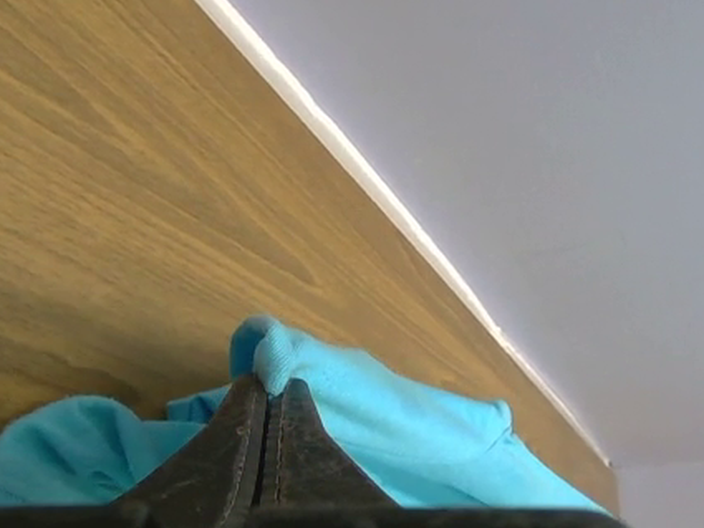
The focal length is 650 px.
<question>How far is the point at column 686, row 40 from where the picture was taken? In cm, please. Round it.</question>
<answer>30 centimeters</answer>
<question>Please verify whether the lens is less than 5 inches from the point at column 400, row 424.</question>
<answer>No</answer>
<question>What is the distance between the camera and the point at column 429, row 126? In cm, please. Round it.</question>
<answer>35 centimeters</answer>
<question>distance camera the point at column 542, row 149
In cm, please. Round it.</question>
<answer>36 centimeters</answer>
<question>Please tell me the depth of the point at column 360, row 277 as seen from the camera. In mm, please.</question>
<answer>325 millimeters</answer>
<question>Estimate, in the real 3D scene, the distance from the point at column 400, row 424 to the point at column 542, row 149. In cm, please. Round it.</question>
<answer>19 centimeters</answer>
